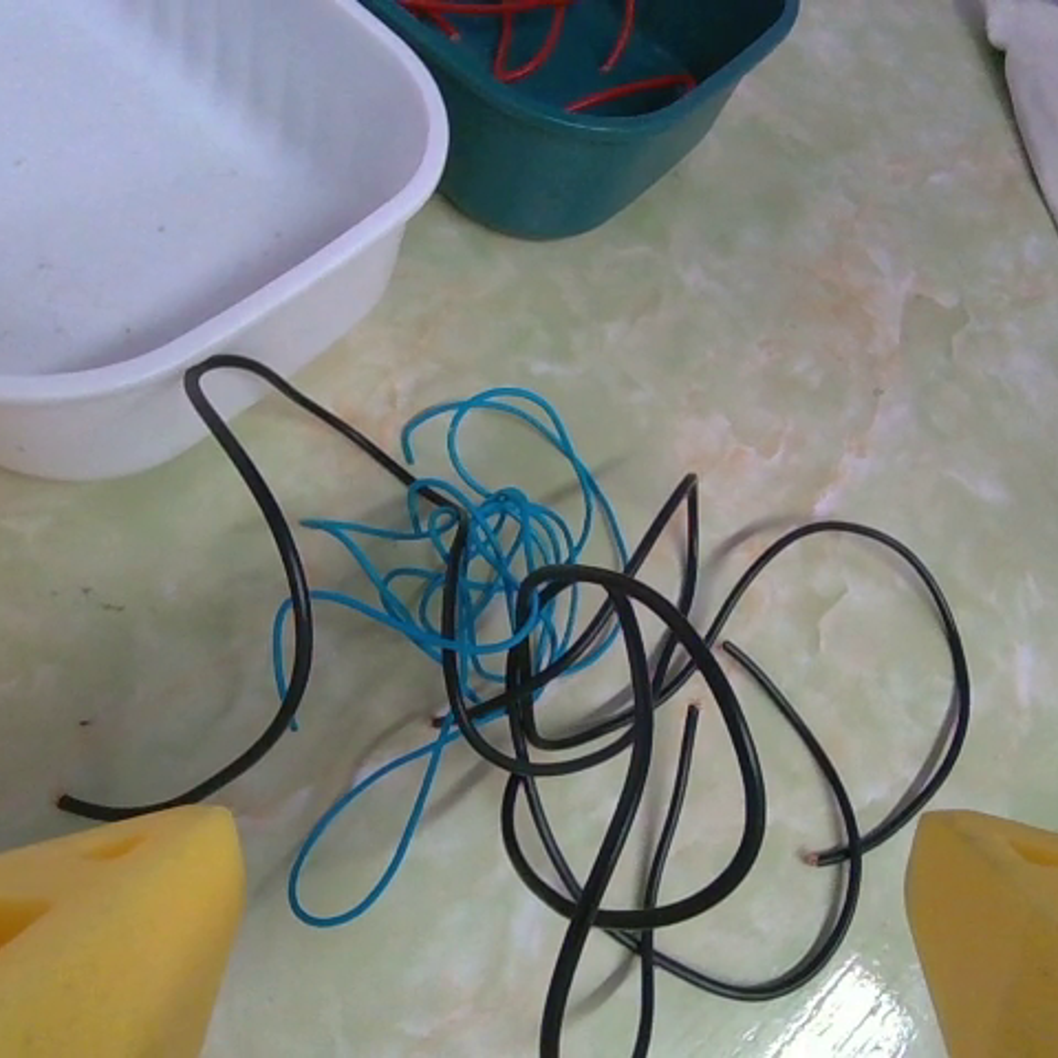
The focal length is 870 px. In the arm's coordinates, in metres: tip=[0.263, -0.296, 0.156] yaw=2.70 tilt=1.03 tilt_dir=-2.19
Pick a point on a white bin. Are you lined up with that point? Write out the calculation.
White bin: pixel (80, 199)
Where the gripper would land if it went straight down: (418, 902)
Error right in the picture ≈ -0.125 m
Error up in the picture ≈ 0.197 m
Picture right, in the arm's axes = (cos(yaw), sin(yaw)) = (cos(2.70), sin(2.70)) = (-0.904, 0.427)
Picture up, in the arm's axes = (-sin(yaw), cos(yaw)) = (-0.427, -0.904)
Move = error right * picture right + error up * picture up = -0.125 * (-0.904, 0.427) + 0.197 * (-0.427, -0.904) = (0.029, -0.231) m
Target = tip + move = (0.263, -0.296) + (0.029, -0.231) = (0.292, -0.527) m
Distance to move = sqrt(0.029^2 + (-0.231)^2) = 0.233 m
Lined up (within 0.02 m)? 0.233 >= 0.02, so no
